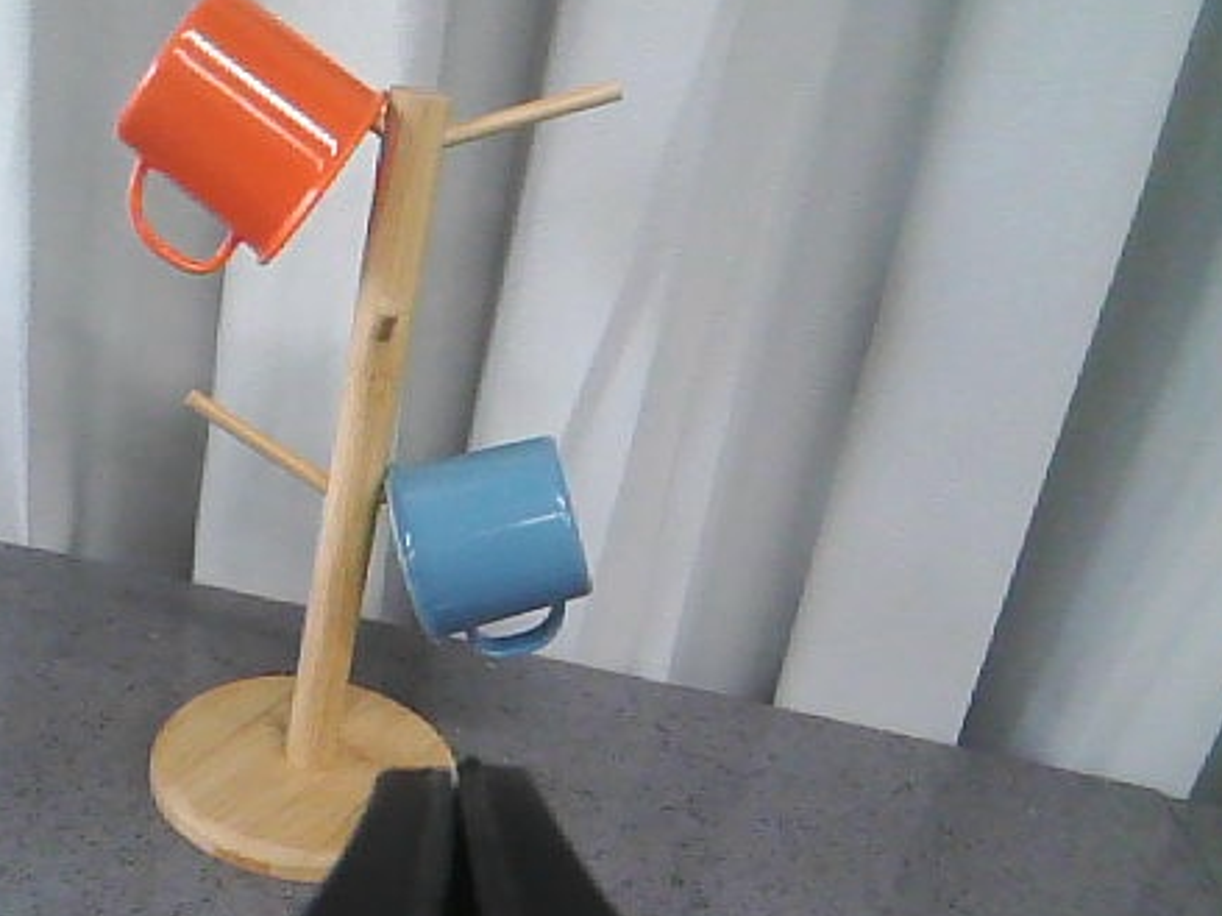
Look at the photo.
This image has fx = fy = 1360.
Input: Scanning the photo from top to bottom, do you reach the blue mug at (488, 538) after the wooden mug tree?
Output: no
Input: To wedge a folded napkin into the gap between the wooden mug tree and the blue mug at (488, 538), which side of the blue mug at (488, 538) should it go against, from the camera's view: left or right?
Output: left
Input: If a vertical line is drawn on the image halfway between the blue mug at (488, 538) and the wooden mug tree, is the blue mug at (488, 538) to its right or left?
Output: right
